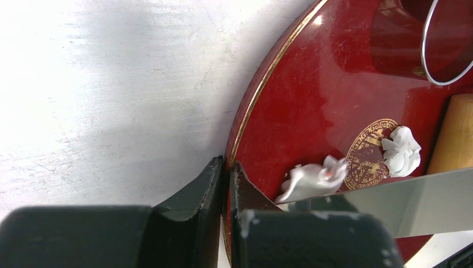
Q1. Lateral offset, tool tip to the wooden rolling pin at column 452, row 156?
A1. For the fingers to line up with the wooden rolling pin at column 452, row 156, the hand should shift 20.4 centimeters to the right.

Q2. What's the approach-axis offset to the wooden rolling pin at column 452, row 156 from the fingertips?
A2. The axial distance from the jaws to the wooden rolling pin at column 452, row 156 is 4.5 centimeters.

